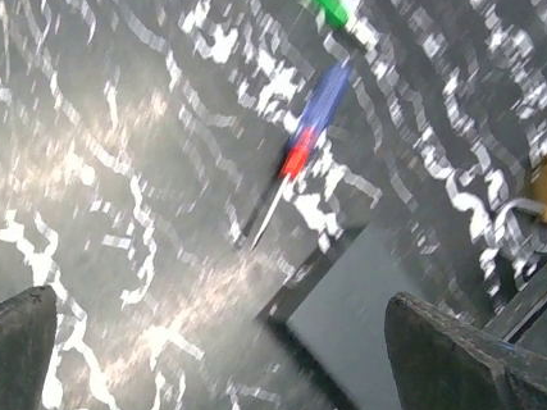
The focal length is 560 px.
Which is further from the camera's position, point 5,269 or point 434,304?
point 434,304

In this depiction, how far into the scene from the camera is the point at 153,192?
360 millimetres

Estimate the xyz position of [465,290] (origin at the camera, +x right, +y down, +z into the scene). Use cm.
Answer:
(16.7, 7.5, 49.7)

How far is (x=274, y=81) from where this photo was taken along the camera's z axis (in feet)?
1.374

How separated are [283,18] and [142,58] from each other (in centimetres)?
12.2

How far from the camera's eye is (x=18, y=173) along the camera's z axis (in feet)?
1.043

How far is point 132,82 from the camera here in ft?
1.185

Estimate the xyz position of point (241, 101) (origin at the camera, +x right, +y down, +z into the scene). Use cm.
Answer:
(-2.4, -7.4, 40.3)

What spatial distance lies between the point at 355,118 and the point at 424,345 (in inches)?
13.74

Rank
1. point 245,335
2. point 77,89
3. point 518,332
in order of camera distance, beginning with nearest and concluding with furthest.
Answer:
1. point 77,89
2. point 245,335
3. point 518,332

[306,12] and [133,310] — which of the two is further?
[306,12]

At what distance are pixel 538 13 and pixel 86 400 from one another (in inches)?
22.22

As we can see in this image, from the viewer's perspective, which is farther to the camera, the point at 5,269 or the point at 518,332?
the point at 518,332

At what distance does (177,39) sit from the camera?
1.254 feet

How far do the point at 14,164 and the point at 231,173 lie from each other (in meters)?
0.143

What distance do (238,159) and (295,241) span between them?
0.074 m

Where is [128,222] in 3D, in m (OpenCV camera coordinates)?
(-0.093, 0.011, 0.349)

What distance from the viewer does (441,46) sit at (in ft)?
1.691

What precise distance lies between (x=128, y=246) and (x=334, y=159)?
178 millimetres

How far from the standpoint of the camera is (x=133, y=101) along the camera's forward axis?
0.360 meters

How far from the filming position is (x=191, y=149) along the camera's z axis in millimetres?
378

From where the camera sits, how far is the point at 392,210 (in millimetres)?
464

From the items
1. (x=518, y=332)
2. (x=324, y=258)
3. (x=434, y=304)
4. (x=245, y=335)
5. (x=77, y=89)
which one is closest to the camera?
(x=77, y=89)
